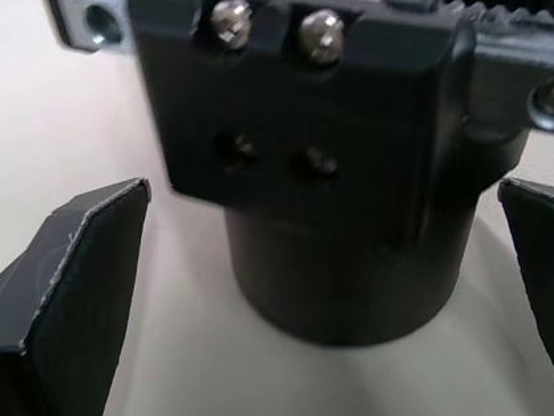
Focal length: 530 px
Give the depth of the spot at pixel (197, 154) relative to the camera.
approx. 2.7 inches
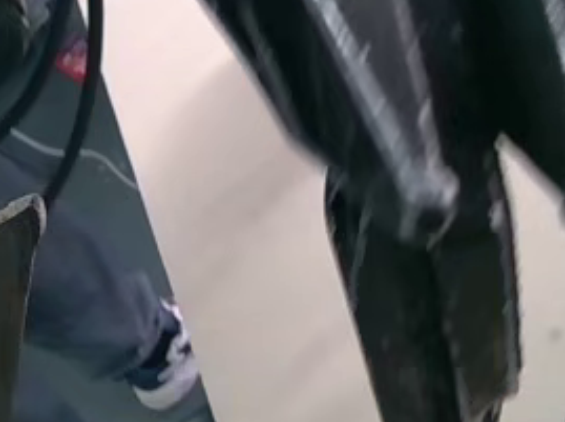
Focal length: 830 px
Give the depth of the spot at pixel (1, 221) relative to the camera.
approx. 3.5 inches
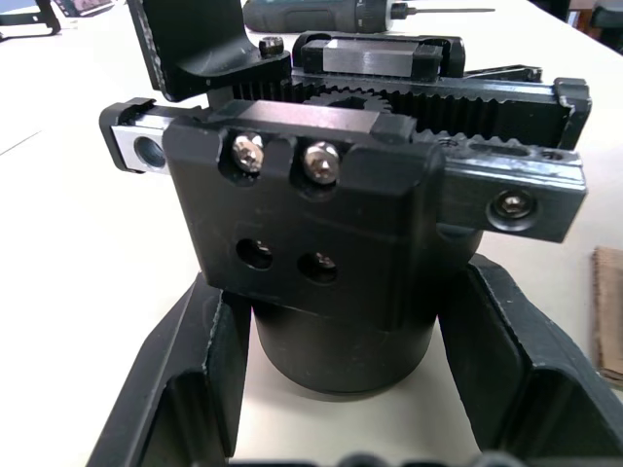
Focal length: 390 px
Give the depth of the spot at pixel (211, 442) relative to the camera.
approx. 2.5 inches
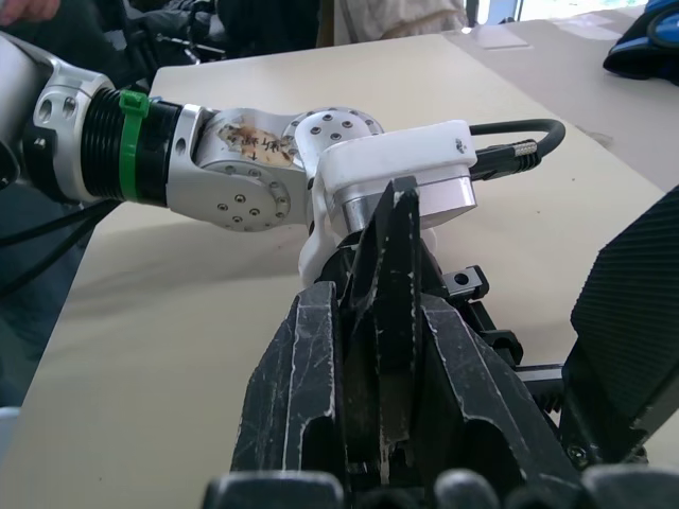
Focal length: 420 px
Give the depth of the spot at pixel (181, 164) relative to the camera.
approx. 7.9 inches
